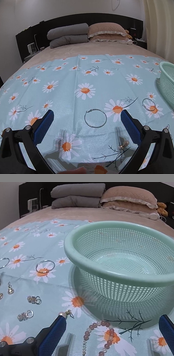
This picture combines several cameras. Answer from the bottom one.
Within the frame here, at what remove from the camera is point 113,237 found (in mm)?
262

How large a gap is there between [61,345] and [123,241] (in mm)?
250

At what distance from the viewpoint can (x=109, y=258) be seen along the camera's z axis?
0.847 ft

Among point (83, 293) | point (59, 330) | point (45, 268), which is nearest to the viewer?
point (59, 330)

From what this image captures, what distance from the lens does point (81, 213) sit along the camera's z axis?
79.3 cm

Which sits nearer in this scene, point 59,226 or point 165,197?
point 59,226

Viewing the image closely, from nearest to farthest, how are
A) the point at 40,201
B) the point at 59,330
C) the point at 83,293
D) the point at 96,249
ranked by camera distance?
the point at 59,330, the point at 83,293, the point at 96,249, the point at 40,201

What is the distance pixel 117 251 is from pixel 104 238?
4.5 centimetres

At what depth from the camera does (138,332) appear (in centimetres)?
12.5

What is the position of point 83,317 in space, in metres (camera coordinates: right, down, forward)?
(-0.007, 0.067, 0.151)

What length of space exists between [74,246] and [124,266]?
0.381 feet

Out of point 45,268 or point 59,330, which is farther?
point 45,268

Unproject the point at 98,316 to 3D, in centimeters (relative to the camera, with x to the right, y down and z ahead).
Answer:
(1.5, 6.7, 15.2)

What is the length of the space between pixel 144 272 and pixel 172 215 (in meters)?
1.715

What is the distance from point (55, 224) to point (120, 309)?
0.477 metres

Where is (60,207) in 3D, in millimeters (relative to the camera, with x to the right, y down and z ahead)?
(-355, -750, 1231)

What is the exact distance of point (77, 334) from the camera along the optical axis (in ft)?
0.421

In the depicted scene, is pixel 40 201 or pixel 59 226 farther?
pixel 40 201

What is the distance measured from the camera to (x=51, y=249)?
0.302 m

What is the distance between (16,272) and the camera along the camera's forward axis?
0.747ft

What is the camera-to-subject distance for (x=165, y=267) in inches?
7.53

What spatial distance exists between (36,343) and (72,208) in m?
1.293

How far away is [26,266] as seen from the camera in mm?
240
